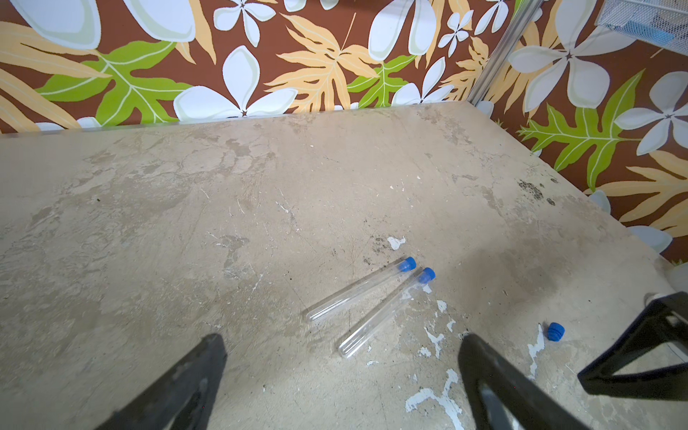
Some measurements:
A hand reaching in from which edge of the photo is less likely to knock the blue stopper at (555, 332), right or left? left
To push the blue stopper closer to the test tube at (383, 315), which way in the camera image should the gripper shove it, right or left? left
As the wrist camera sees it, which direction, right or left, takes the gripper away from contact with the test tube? left
